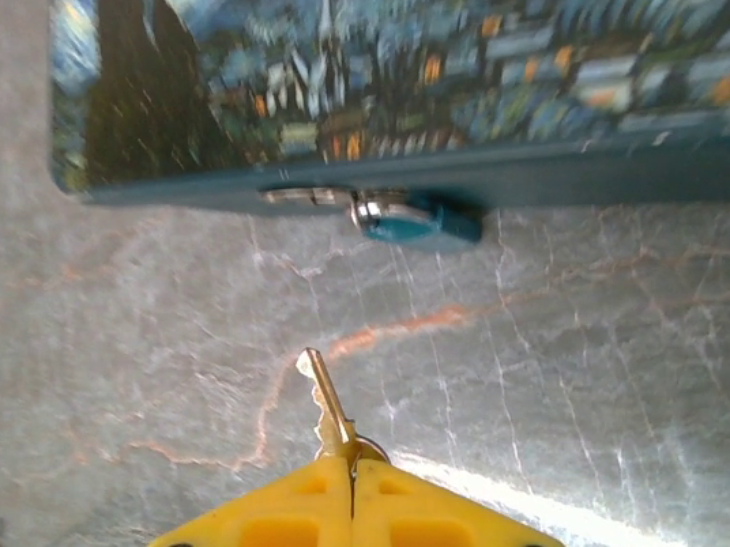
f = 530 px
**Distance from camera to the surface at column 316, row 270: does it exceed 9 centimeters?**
yes

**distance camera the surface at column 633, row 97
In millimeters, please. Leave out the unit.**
65

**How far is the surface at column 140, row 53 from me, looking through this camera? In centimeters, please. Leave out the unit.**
12.3

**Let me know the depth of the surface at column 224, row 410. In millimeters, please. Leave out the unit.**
216

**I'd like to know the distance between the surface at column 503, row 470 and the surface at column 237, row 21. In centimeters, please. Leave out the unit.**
13.1

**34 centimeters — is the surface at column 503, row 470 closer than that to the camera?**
yes

